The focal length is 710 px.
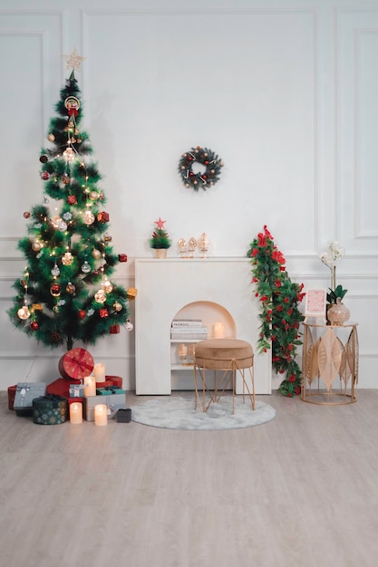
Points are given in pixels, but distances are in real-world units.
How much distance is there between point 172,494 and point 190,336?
7.47 feet

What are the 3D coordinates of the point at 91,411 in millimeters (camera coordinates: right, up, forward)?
(-664, -870, 4848)

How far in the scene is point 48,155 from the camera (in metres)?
5.43

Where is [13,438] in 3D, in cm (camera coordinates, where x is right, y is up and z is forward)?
(-108, -95, 438)

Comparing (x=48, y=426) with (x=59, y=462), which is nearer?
(x=59, y=462)

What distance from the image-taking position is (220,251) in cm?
580

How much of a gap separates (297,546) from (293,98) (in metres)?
3.95

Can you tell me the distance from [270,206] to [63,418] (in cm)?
237

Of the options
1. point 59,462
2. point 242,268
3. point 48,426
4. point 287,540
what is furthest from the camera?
point 242,268

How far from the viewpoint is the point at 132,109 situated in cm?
577

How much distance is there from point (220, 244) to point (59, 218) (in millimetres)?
1365

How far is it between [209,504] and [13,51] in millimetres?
4120

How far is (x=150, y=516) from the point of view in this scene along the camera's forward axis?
3.08 metres

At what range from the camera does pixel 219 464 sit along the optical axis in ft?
12.6

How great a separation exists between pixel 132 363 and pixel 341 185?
2.23 meters

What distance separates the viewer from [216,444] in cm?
422

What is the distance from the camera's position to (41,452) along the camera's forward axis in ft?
13.4

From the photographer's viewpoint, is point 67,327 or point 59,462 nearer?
point 59,462

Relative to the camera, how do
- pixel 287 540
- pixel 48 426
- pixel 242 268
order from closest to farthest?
pixel 287 540 → pixel 48 426 → pixel 242 268

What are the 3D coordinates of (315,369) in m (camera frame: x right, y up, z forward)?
(0.95, -0.64, 5.36)

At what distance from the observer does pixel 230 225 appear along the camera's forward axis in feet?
19.0

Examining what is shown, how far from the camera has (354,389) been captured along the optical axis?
544cm

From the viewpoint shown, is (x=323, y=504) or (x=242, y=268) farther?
(x=242, y=268)
